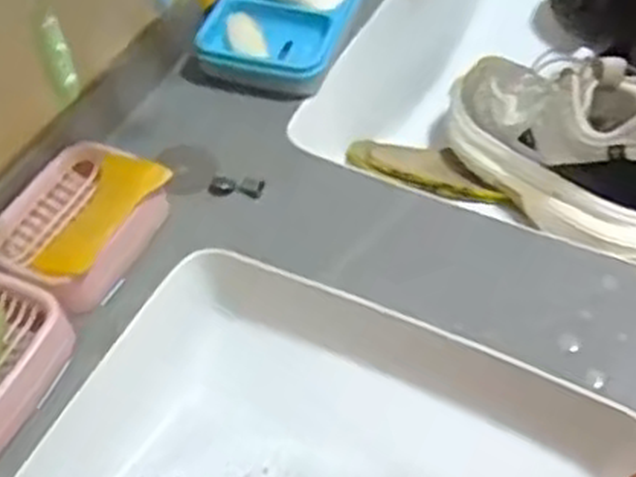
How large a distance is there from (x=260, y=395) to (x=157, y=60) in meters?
0.29

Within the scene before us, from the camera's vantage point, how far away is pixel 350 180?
0.67 m

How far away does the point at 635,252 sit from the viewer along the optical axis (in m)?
0.64

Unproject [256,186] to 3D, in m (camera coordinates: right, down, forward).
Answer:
(-0.047, -0.040, 0.665)

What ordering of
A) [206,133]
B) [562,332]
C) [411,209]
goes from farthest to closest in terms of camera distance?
1. [206,133]
2. [411,209]
3. [562,332]

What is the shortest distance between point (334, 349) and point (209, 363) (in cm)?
9.1

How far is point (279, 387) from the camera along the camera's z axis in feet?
2.07

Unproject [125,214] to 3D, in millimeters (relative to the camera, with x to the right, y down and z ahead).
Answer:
(-138, -18, 623)

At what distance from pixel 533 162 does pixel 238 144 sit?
0.24 metres

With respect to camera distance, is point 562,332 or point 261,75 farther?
point 261,75

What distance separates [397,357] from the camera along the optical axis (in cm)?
60.1

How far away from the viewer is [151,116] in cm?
71.9

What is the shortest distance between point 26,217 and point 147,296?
106 millimetres

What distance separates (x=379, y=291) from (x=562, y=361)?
0.418ft

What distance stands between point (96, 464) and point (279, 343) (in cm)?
15.1

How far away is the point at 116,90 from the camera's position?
0.71 meters

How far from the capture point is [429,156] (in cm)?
79.6

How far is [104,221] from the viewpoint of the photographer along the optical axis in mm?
620

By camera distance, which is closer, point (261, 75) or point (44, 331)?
point (44, 331)

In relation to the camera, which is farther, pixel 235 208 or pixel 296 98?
pixel 296 98

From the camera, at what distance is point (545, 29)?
949 millimetres

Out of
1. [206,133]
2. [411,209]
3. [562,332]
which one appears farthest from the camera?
[206,133]

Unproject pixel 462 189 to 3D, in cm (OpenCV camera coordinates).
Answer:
(12.5, -4.2, 75.5)
